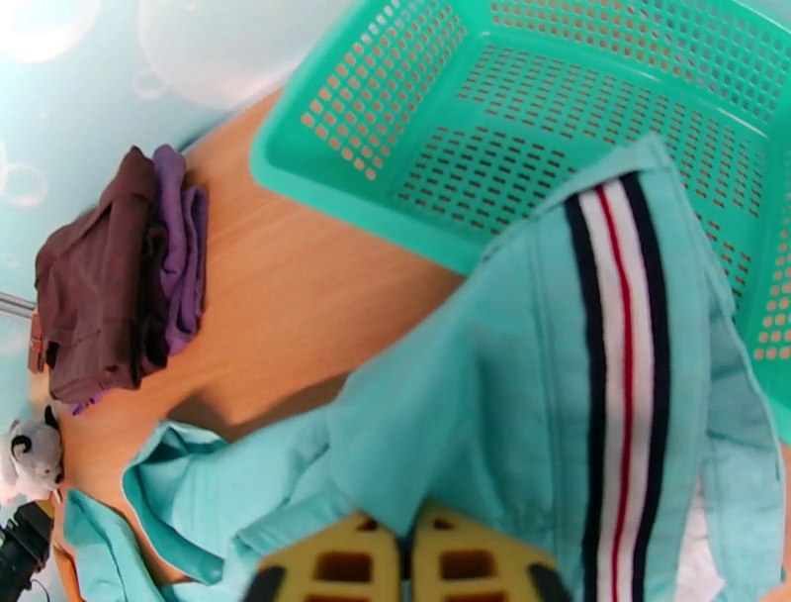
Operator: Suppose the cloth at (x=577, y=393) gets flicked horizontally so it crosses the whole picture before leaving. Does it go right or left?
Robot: left
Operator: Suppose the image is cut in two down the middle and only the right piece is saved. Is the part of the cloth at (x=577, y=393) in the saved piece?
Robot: yes
